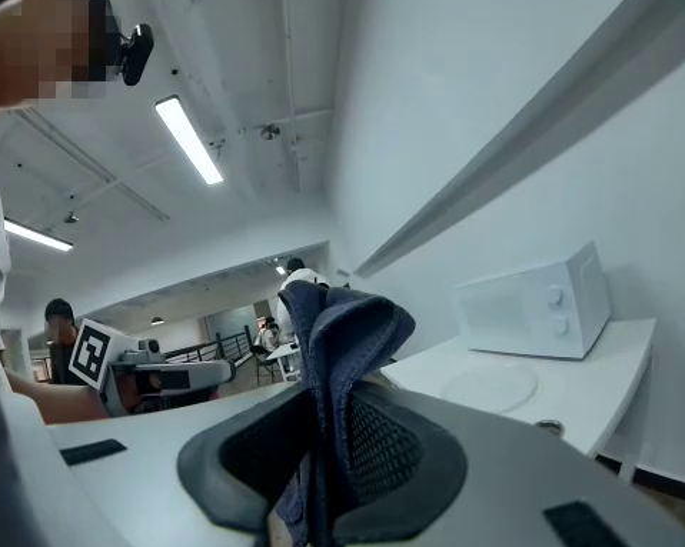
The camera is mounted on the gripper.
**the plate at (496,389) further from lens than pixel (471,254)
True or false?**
false

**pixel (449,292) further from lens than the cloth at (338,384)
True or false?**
true

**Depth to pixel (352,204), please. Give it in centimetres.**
254.3 centimetres

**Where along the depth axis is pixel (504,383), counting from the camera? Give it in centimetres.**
45.9 centimetres

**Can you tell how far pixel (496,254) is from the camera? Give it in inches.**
39.9 inches

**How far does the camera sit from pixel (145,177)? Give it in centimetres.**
228.0 centimetres

